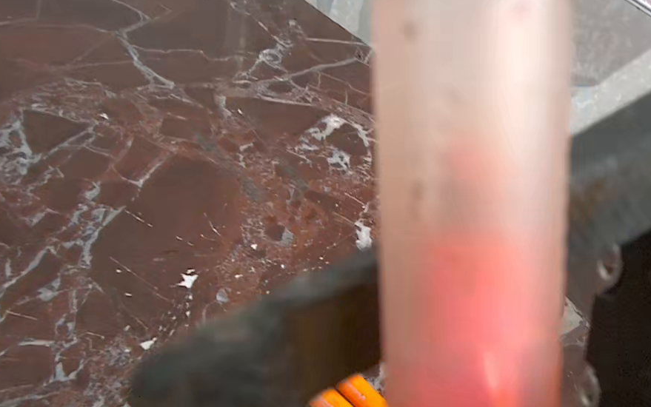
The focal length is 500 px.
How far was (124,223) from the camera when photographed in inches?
15.13

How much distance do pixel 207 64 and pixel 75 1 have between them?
0.12 meters

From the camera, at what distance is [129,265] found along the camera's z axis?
360mm

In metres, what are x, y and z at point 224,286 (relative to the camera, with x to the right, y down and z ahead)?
(-0.062, 0.053, 0.360)

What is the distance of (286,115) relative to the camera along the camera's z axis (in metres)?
0.52

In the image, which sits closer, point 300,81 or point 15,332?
point 15,332

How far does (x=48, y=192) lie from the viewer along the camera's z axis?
0.39 metres

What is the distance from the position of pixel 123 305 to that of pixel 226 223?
0.09 meters

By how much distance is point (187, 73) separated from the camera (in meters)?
0.54

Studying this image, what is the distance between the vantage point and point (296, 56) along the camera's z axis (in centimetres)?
61.6

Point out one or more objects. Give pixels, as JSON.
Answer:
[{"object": "pale translucent pen cap", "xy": [469, 153]}]

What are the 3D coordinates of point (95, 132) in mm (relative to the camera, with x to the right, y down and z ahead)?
(-158, -44, 447)

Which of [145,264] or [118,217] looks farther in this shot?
[118,217]

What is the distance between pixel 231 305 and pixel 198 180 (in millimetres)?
117

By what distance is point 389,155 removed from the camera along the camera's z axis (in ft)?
0.17

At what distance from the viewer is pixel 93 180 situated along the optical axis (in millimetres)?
409

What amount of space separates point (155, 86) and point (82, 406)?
0.29 meters

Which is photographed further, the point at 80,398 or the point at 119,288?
the point at 119,288
